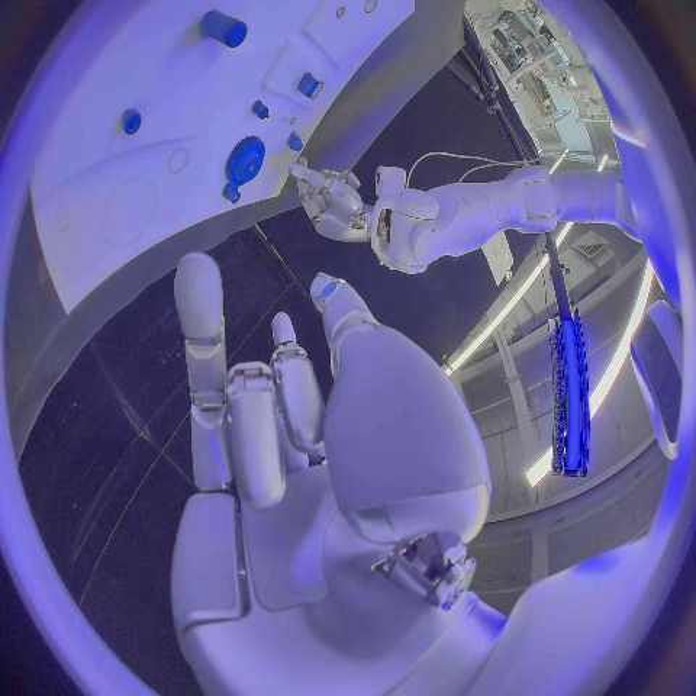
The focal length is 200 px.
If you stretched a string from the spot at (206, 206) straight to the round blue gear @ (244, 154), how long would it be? About 7.8 cm.
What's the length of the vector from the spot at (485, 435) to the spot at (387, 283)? 271.2 cm or so.
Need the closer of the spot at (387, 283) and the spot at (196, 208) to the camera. Closer: the spot at (196, 208)
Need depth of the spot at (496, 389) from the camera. 237.4 cm or so.
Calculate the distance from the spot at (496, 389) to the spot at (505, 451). It's about 75.7 cm.
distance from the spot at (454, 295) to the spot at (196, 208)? Close to 120.7 cm.
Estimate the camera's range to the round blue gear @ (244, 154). The depth is 17.8 cm.
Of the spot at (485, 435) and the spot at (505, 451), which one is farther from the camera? Looks like the spot at (485, 435).
